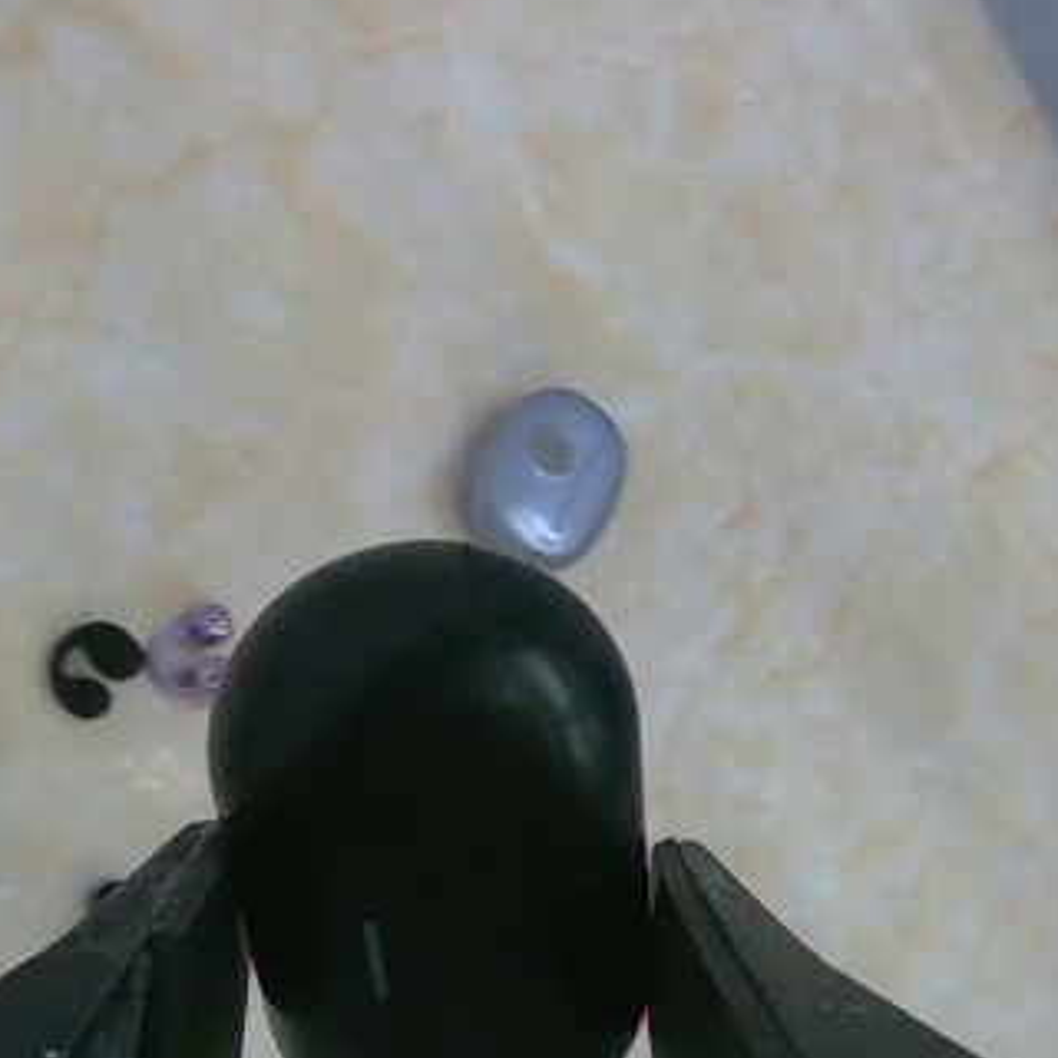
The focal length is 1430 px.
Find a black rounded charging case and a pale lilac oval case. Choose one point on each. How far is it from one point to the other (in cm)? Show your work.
Black rounded charging case: at (431, 838), depth ≈ 12.3 cm
Pale lilac oval case: at (540, 474), depth ≈ 45.1 cm
Gap across the image ≈ 8.6 cm
Depth gap = 45.1 − 12.3 = 32.8 cm
Total distance = √(gap across the image² + depth gap²) = √(8.6² + 32.8²) = 33.9 cm
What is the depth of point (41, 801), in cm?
38.4
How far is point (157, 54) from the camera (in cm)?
44.0
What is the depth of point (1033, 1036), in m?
0.55
